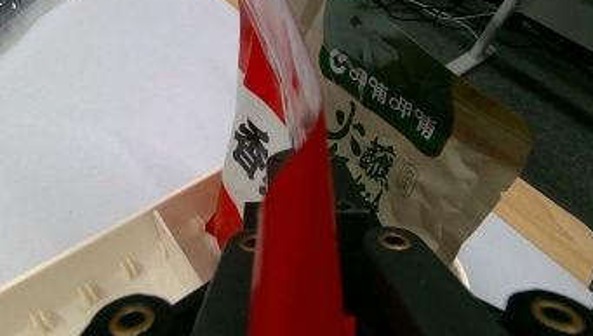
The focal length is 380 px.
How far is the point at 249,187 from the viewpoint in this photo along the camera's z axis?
195 mm

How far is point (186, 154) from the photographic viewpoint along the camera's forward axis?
0.960ft

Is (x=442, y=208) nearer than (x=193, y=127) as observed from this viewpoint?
Yes

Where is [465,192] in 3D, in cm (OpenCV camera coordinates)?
(5.8, 0.8, 13.5)

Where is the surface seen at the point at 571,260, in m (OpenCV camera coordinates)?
(0.226, 0.076, 0.329)

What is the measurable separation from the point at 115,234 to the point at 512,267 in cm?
28.1

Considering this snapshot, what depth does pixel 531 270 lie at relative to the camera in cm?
30.0

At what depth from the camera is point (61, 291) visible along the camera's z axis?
194 mm

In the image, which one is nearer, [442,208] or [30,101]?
[442,208]

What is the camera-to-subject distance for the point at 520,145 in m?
0.11

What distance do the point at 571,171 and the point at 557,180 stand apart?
0.08m

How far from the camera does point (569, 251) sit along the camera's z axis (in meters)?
0.33

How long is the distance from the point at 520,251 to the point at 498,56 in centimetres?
161.6

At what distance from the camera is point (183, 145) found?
0.974 ft

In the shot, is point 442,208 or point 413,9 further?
point 413,9

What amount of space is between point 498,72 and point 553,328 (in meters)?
1.78

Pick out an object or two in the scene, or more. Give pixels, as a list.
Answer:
- brown packet (414, 120)

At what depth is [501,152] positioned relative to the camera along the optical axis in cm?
12.1
